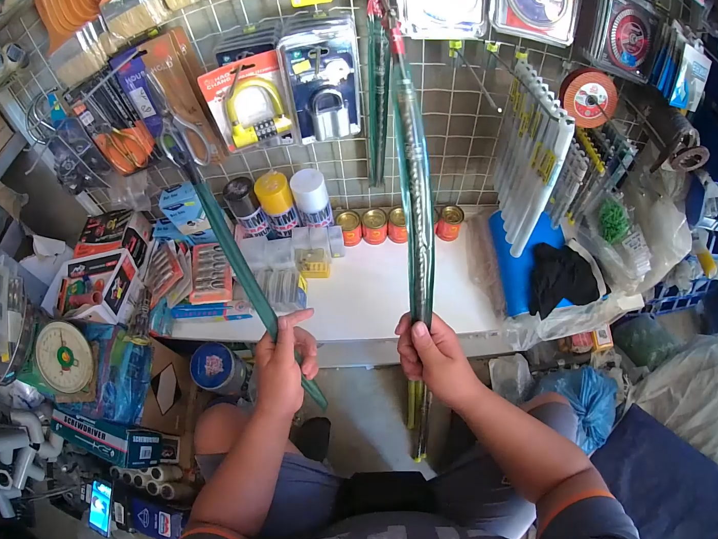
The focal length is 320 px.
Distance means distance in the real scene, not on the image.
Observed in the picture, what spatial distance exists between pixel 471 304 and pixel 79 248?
3.096ft

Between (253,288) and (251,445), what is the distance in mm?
209

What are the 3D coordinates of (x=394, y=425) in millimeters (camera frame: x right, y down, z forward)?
(112, 450, 835)

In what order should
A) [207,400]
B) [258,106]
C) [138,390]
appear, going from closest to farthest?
[258,106] → [138,390] → [207,400]

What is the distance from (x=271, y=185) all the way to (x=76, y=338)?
1.618ft

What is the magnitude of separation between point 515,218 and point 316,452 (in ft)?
2.536

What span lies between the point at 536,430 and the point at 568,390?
0.375m

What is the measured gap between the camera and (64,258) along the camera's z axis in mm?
526

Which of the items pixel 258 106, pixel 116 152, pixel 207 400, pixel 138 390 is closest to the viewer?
pixel 258 106

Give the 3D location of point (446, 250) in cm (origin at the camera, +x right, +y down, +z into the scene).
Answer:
(20.0, -4.4, 70.5)

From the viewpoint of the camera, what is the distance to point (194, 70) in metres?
0.358

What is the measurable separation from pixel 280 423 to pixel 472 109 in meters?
0.599

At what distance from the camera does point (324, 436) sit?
81.2 centimetres

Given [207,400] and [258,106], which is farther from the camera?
[207,400]

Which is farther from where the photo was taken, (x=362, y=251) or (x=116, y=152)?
(x=362, y=251)

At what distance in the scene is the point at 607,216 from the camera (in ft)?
1.747

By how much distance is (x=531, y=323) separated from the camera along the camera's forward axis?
0.581m

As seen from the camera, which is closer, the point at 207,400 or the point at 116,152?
the point at 116,152

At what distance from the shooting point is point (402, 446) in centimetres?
80.7

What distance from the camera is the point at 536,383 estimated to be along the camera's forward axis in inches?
26.95

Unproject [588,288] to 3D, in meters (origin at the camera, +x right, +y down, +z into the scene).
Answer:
(0.509, 0.041, 0.556)

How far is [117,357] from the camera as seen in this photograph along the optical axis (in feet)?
1.547

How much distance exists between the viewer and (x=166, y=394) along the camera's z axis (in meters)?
0.602
